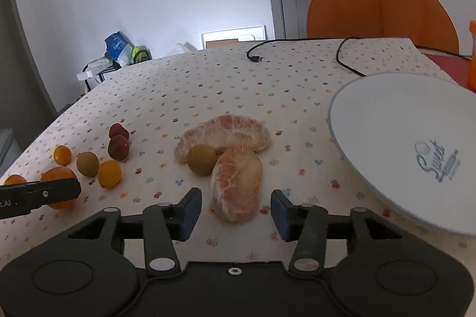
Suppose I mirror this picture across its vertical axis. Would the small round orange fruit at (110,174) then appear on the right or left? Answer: right
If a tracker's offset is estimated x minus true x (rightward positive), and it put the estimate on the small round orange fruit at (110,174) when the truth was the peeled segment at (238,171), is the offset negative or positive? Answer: negative
